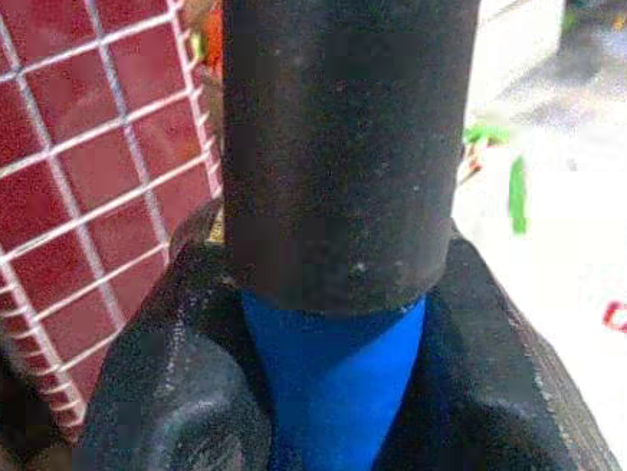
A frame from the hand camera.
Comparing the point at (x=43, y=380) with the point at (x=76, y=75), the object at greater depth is the point at (x=43, y=380).
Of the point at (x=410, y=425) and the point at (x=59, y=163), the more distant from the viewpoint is the point at (x=59, y=163).
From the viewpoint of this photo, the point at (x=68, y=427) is 42.7cm away.
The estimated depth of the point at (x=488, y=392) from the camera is 5.9cm.
